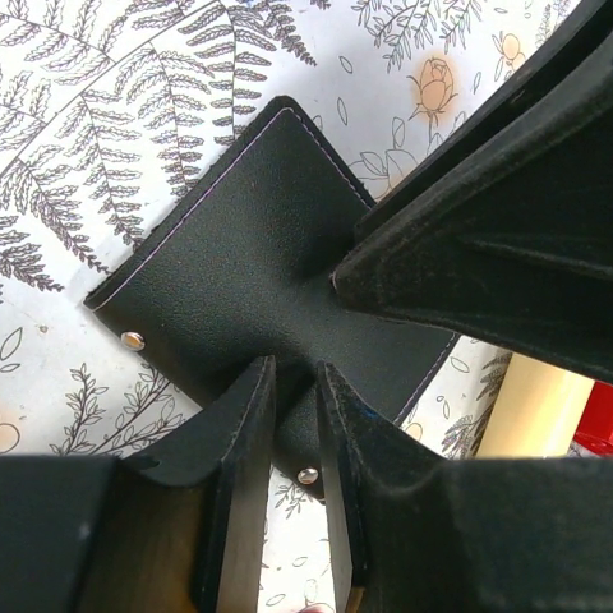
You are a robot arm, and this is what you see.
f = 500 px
| the card holder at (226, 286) left/right of gripper | left |
